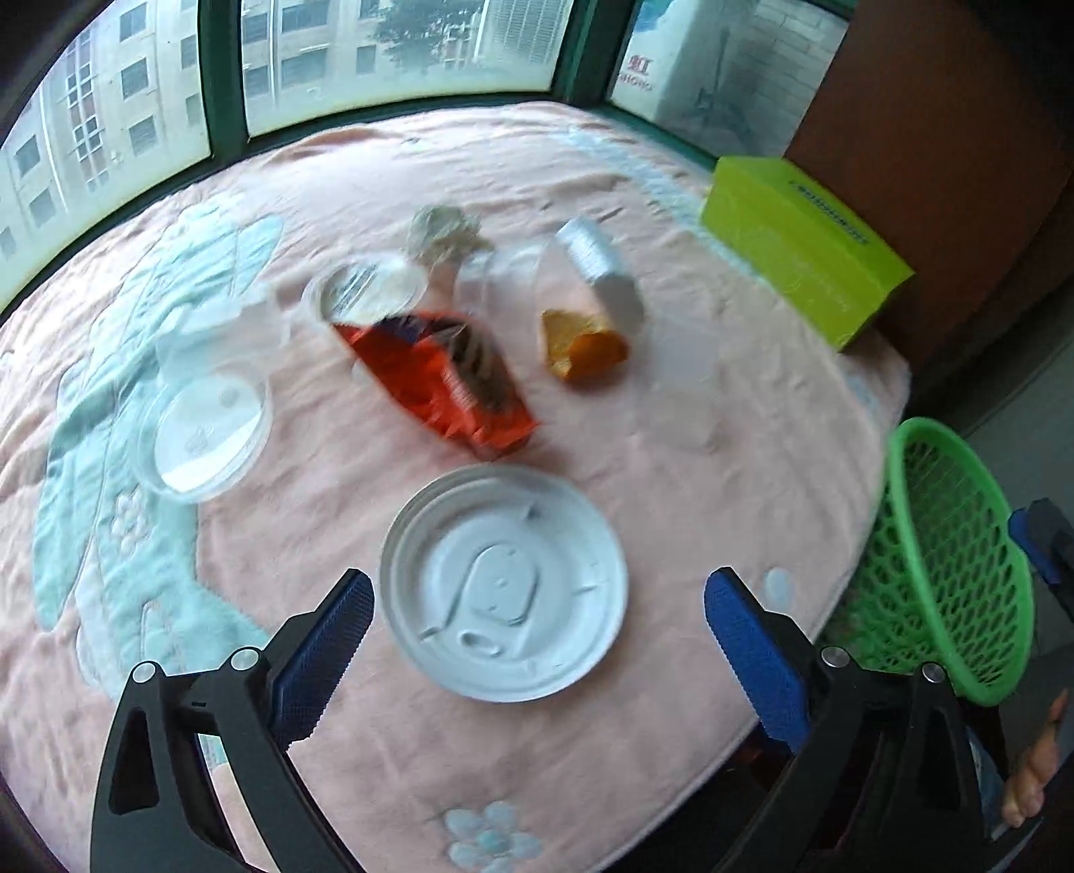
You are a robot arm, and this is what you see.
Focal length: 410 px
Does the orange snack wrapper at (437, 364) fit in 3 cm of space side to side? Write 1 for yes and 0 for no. 0
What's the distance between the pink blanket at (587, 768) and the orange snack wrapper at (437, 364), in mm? 175 mm
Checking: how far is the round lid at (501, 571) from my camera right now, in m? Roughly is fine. 0.17 m
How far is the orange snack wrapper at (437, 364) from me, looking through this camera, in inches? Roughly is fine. 6 in
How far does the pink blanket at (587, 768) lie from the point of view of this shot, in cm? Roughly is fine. 13 cm
